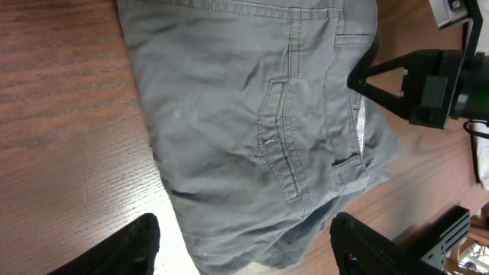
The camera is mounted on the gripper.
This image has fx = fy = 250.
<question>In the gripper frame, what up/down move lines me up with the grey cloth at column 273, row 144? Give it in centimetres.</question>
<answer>Move the gripper 5 cm down.</answer>
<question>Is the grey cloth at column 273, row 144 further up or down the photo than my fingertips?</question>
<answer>In the photo, the grey cloth at column 273, row 144 appears further up.</answer>
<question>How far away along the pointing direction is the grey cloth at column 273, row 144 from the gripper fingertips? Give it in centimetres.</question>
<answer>The grey cloth at column 273, row 144: 16 cm.</answer>
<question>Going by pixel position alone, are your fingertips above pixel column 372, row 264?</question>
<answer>Yes.</answer>
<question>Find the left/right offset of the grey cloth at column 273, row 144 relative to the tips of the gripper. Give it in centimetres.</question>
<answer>Something like 3 cm to the right.</answer>
